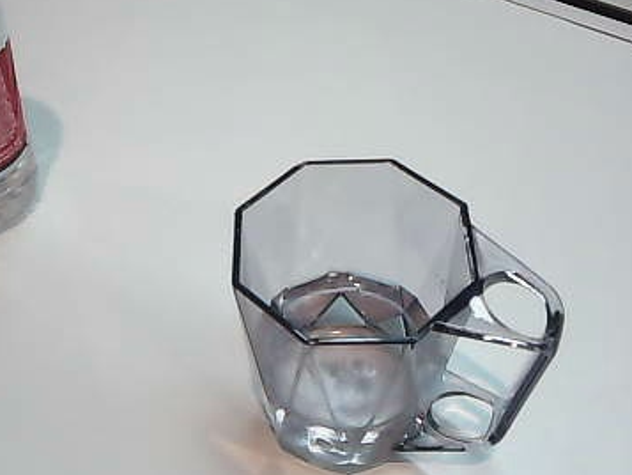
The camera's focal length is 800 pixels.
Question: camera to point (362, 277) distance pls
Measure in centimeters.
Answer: ~32.6 cm

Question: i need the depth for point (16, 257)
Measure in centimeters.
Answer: ~38.5 cm

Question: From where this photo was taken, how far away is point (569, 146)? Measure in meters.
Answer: ~0.440 m

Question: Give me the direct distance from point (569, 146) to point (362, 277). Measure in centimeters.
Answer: ~17.3 cm

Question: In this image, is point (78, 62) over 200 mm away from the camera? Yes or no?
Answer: Yes

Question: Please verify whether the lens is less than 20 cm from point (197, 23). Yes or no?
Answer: No

